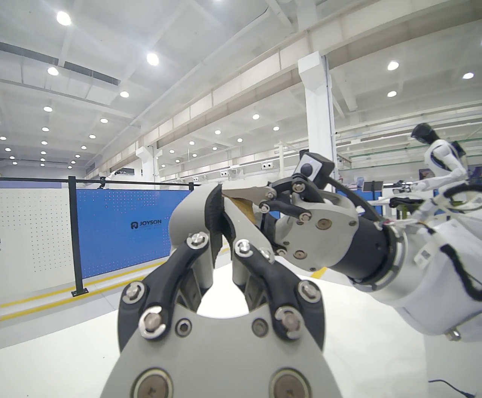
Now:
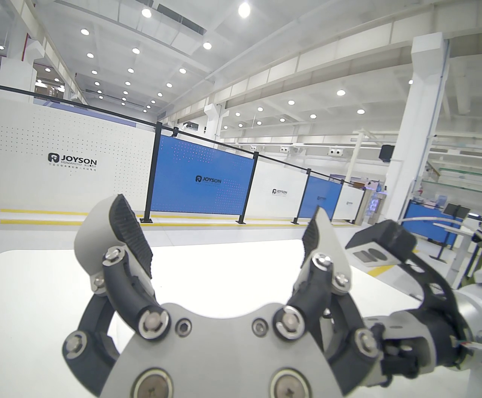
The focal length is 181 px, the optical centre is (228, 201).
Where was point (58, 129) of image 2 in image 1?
out of view
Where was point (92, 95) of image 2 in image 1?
[5, 163]
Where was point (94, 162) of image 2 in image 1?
[1, 240]
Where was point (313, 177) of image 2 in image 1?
hidden
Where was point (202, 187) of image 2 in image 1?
[142, 232]
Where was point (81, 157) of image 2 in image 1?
out of view
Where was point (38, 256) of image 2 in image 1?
out of view
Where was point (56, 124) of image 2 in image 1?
out of view
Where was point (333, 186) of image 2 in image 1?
hidden
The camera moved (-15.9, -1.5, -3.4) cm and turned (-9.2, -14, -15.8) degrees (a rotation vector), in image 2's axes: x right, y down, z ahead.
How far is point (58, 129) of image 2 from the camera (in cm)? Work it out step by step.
Match in image 1: out of view, so can't triangulate
Depth by eye ≈ 155.3 cm
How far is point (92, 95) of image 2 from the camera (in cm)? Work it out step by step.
Match in image 1: (5, 163)
Lens distortion: too large to triangulate
Depth by eye ≈ 744.3 cm
